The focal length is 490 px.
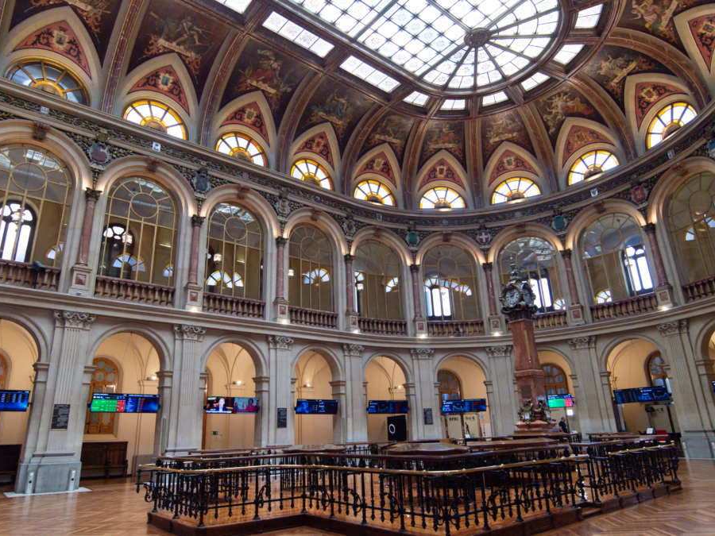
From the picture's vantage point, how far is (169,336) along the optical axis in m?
15.2

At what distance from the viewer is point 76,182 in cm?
1465

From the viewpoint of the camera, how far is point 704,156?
17.2 m

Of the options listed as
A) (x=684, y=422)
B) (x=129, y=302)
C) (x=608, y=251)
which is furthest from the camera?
(x=608, y=251)

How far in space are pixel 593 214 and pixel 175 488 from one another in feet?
64.1

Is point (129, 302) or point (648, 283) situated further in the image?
point (648, 283)

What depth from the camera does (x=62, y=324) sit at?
13241mm

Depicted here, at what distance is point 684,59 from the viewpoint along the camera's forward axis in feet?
57.6

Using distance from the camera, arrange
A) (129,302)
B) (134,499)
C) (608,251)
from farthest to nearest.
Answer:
(608,251) → (129,302) → (134,499)

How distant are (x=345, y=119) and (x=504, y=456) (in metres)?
16.3

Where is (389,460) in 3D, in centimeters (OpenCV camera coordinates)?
(47, 289, 732)

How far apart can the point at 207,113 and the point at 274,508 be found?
47.8 ft

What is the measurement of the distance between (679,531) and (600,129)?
1910 cm

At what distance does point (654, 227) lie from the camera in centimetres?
1901

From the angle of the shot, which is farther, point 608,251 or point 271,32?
point 608,251

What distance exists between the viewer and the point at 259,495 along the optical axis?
756 centimetres

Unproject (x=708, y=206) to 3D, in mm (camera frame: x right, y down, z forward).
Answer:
(12433, -2204, 17726)

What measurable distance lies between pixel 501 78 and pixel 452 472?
18789 mm

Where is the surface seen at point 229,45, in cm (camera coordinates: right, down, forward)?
(-464, -806, 1743)

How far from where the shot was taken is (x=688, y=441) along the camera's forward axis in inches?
661

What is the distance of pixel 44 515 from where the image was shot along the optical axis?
8446mm

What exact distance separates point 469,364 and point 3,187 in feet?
66.2

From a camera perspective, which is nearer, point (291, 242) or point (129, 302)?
point (129, 302)
